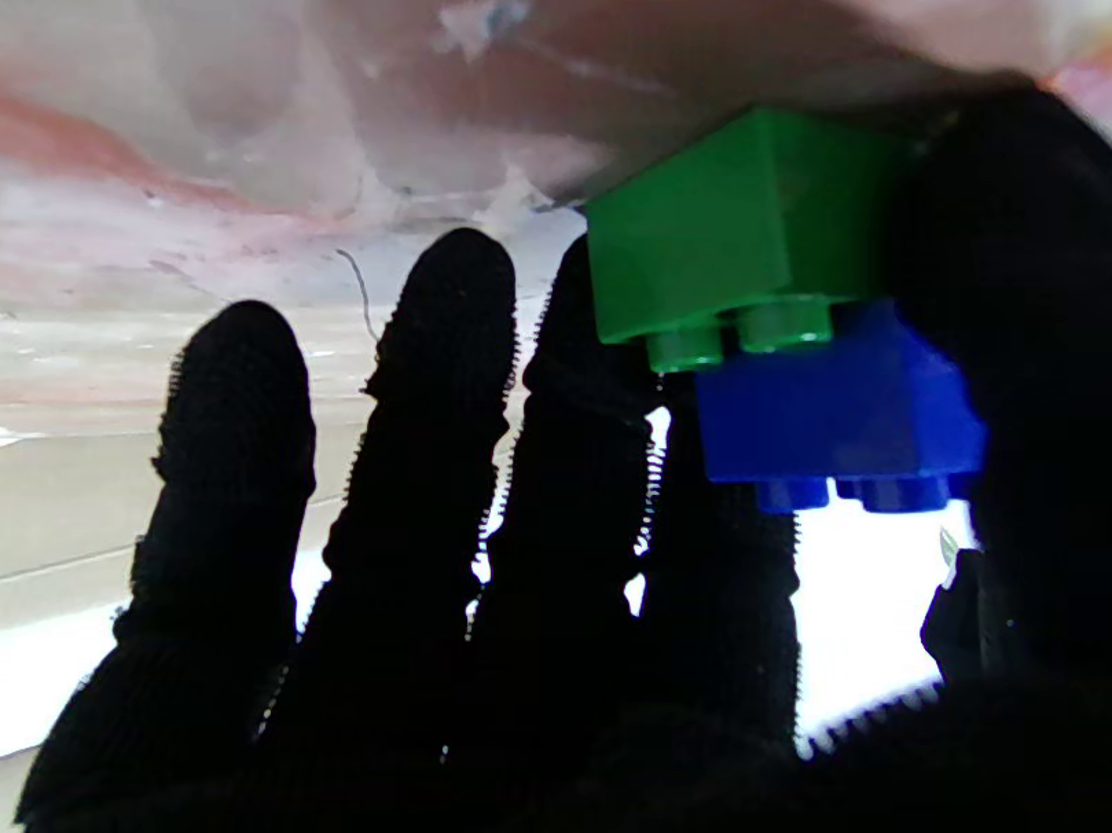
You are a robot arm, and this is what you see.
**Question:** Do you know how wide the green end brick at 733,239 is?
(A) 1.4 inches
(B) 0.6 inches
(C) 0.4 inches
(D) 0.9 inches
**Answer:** (A)

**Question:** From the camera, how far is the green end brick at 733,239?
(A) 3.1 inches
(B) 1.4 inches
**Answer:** (A)

